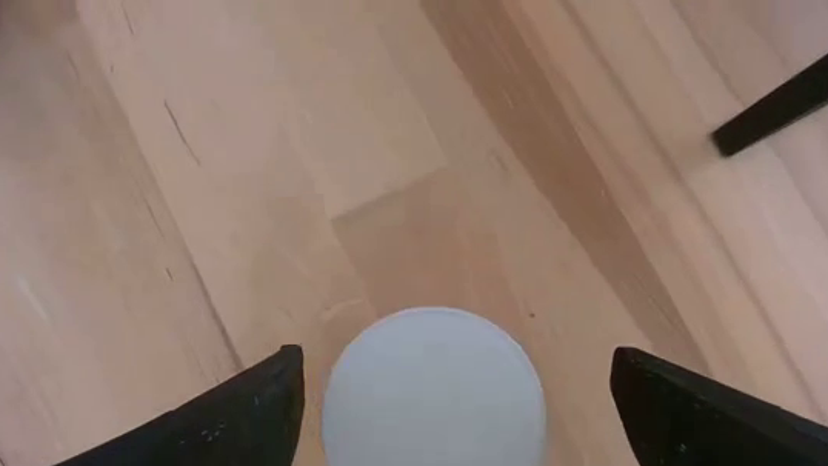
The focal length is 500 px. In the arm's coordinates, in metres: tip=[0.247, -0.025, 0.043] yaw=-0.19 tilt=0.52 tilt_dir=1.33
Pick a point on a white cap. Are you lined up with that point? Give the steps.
White cap: at (434, 419)
Going straight down, the gripper lands at: (468, 363)
Gap right in the picture ≈ -0.007 m
Gap up in the picture ≈ -0.012 m
Picture right, in the arm's axes = (cos(yaw), sin(yaw)) = (cos(-0.19), sin(-0.19)) = (0.982, -0.189)
Picture up, in the arm's axes = (-sin(yaw), cos(yaw)) = (0.189, 0.982)
Move = gap right × picture right + gap up × picture up = -0.007 × (0.982, -0.189) + (-0.012) × (0.189, 0.982) = (-0.009, -0.010) m
Goal = tip + move = (0.247, -0.025) + (-0.009, -0.010) = (0.238, -0.035) m
Distance to move = √((-0.009)² + (-0.010)²) = 0.013 m
Lined up (within 0.02 m)? 0.013 < 0.02, so yes
